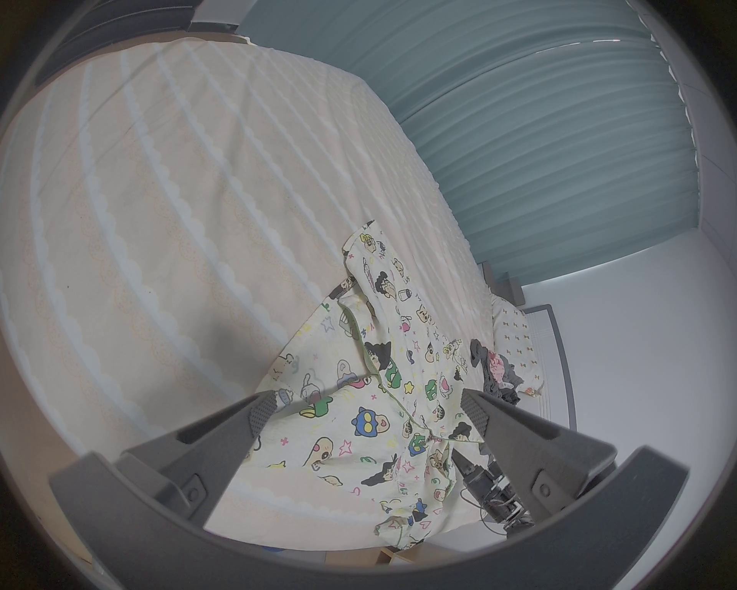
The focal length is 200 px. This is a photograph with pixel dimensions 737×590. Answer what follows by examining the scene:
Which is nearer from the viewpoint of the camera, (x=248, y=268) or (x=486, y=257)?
(x=248, y=268)

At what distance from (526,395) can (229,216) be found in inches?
60.52

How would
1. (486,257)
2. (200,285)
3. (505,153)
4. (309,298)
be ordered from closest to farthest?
(200,285)
(309,298)
(505,153)
(486,257)

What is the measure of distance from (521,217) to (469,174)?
51.4 cm

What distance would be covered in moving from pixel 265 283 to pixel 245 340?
6.6 centimetres

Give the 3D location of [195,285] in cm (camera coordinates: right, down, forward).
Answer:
(-16.1, -0.8, 15.1)

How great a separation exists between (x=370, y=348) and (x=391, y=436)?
134 mm

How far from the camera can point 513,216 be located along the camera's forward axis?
1213mm

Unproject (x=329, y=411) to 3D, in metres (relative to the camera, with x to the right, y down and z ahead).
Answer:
(-0.039, 0.125, 0.192)

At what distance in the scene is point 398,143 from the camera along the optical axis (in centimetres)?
73.7

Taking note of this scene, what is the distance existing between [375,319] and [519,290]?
1.815 metres

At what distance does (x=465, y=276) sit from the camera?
89.2 cm

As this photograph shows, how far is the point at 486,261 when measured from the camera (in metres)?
1.628

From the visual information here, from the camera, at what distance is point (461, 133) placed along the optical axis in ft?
3.186

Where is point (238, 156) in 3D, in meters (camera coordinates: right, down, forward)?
(-0.174, -0.186, 0.205)

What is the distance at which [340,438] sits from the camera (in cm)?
20.8

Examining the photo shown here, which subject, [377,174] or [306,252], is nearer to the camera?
[306,252]

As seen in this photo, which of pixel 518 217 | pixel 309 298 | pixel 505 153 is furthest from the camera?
pixel 518 217

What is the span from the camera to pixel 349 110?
480 mm

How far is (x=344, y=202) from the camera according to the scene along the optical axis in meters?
0.346

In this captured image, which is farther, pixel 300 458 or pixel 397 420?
pixel 397 420

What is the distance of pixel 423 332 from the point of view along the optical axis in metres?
0.416

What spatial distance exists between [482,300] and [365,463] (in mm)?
1124
